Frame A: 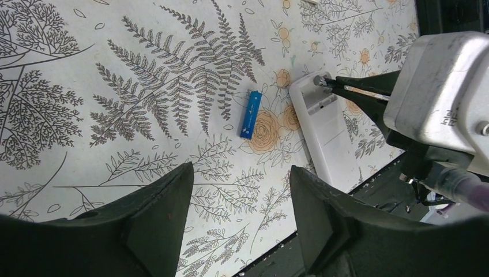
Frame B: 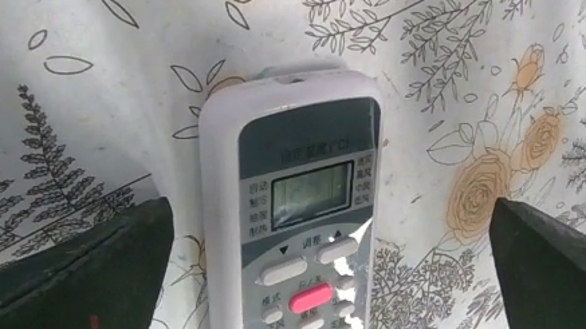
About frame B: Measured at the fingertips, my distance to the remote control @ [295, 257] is 2.2 centimeters.
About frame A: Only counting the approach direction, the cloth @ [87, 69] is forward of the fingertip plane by 5.6 centimeters.
